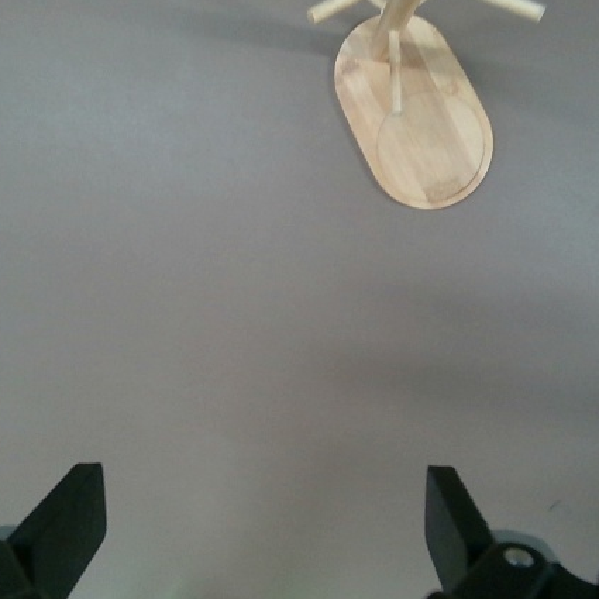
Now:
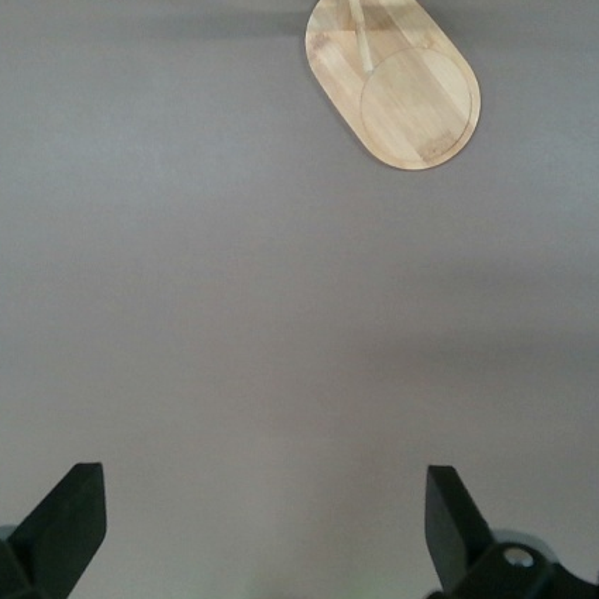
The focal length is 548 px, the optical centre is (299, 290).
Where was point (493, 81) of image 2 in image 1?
[508, 137]
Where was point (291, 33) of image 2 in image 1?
[322, 53]
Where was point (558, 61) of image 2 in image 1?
[571, 130]
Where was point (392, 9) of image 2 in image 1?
[424, 49]
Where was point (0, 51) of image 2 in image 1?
[27, 12]
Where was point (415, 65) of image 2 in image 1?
[436, 108]
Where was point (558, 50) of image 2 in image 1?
[573, 119]
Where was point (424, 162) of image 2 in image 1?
[429, 203]
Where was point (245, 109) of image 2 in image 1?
[265, 118]
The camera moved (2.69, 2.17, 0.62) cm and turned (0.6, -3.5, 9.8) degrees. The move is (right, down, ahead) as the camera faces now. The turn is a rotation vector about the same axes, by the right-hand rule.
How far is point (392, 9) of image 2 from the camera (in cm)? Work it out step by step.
Match in image 1: (424, 49)
Lens distortion: small
Corrected for the turn = (424, 49) rotated by (-0.6, 3.5, -9.8) degrees = (416, 32)
Shift in x = 416 - 392 = 24 px
Pixels from centre = 416 - 299 = 117 px
Depth = (focal length * move right - pixels from centre * move ahead) / shift = (548 * 2.69 - 117 * 0.62) / 24 = (1474.12 - 72.54) / 24 = 1401.58 / 24 = 58.4 cm
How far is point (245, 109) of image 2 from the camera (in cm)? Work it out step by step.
Match in image 1: (265, 118)
Lens distortion: small
Corrected for the turn = (265, 118) rotated by (-0.6, 3.5, -9.8) degrees = (270, 130)
Shift in x = 270 - 245 = 25 px
Pixels from centre = 270 - 299 = -29 px
Depth = (focal length * move right - pixels from centre * move ahead) / shift = (548 * 2.69 - (-29) * 0.62) / 25 = (1474.12 - (-17.98)) / 25 = 1492.1 / 25 = 59.7 cm
